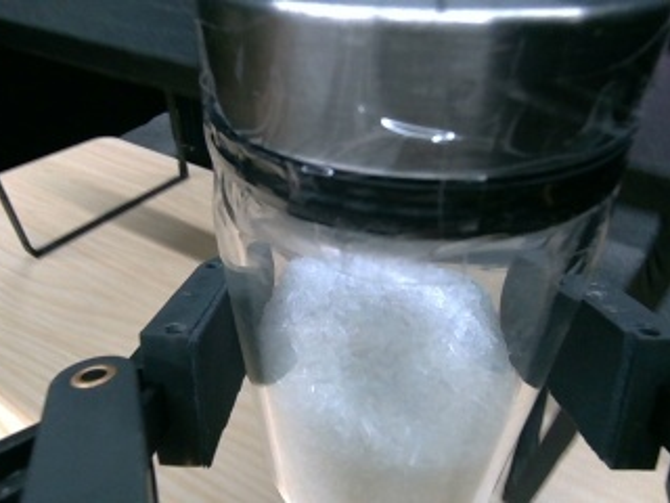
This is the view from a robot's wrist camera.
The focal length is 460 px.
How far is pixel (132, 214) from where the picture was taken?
approximately 50.6cm
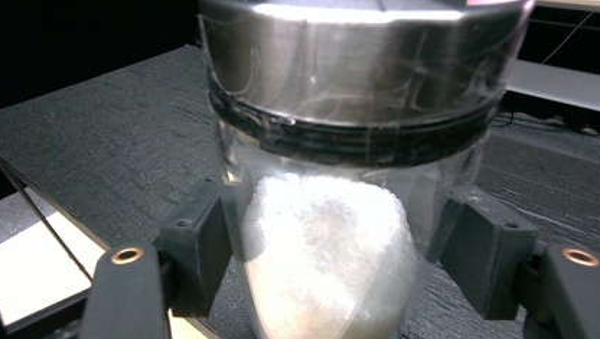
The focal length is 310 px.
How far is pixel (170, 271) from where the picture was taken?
approximately 7.0cm
